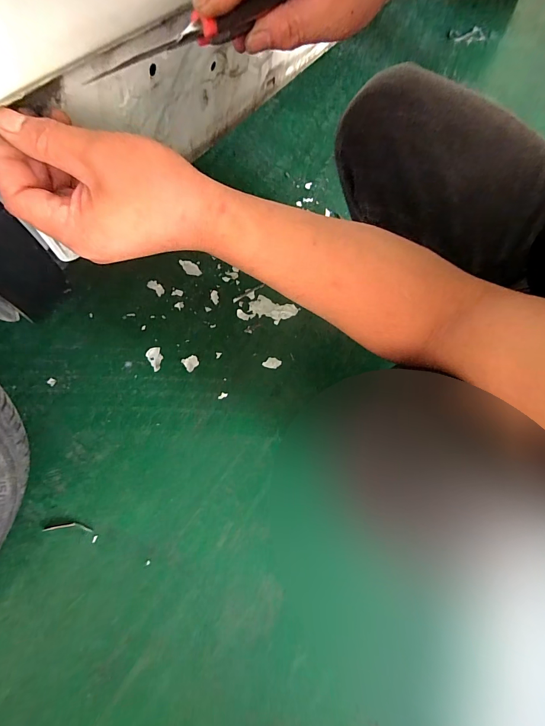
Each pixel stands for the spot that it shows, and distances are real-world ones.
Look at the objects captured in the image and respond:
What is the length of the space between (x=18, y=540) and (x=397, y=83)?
827 millimetres

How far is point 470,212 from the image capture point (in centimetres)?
37.5

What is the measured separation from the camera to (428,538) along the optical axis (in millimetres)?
721

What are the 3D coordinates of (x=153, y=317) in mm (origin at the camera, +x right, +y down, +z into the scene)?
(-253, -97, 697)

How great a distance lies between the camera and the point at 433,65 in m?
1.040

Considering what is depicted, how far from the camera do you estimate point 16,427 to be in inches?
15.58

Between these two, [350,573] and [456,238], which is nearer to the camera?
[456,238]

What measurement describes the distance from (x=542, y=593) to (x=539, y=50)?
148.1cm

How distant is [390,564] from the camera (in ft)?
2.263

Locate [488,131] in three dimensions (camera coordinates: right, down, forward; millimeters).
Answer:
(230, -247, 350)

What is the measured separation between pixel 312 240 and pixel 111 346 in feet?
1.800

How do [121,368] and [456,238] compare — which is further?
[121,368]

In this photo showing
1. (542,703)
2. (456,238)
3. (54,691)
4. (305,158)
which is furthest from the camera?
(305,158)

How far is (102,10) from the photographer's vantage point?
0.210m

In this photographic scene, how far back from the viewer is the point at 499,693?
0.567 metres

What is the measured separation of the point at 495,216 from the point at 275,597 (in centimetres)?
63.0

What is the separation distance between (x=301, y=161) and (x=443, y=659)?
1140mm

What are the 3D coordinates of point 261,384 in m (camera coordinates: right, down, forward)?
(-0.022, 0.043, 0.659)

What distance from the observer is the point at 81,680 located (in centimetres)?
49.2

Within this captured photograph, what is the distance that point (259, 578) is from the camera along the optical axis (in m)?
0.547

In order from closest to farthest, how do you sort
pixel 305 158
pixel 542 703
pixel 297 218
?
pixel 297 218 → pixel 542 703 → pixel 305 158

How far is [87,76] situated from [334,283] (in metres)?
0.234
